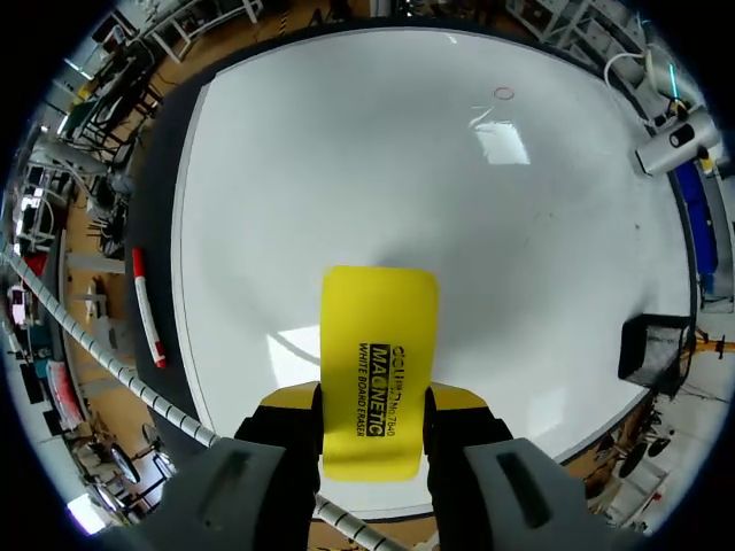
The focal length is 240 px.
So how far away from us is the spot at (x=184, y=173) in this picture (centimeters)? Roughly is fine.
approx. 19 cm
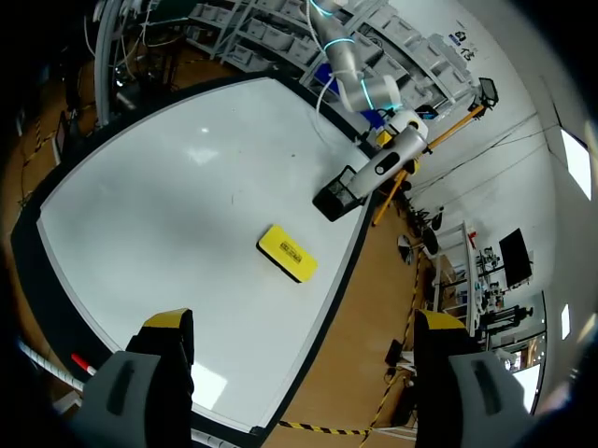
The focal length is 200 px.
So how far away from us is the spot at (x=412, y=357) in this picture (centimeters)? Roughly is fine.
approx. 133 cm
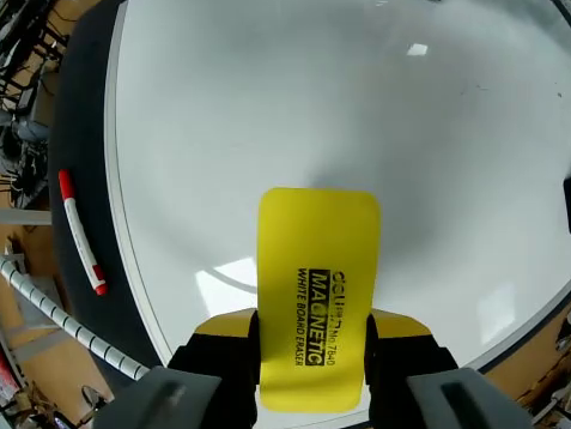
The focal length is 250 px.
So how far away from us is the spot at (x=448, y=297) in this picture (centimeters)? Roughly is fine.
approx. 17 cm
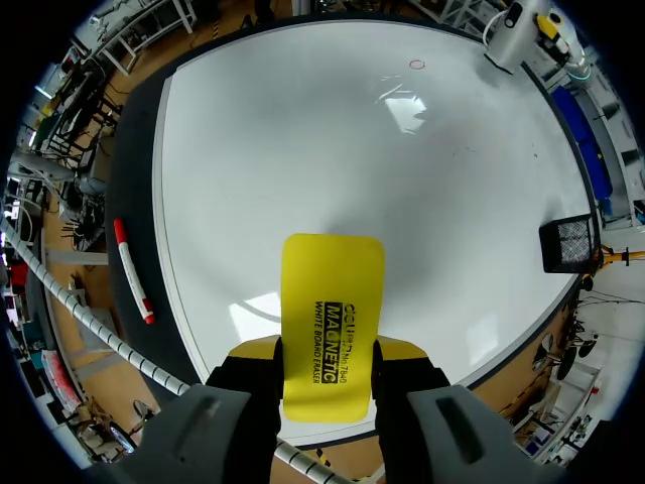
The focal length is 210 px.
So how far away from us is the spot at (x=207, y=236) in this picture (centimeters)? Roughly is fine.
approx. 18 cm
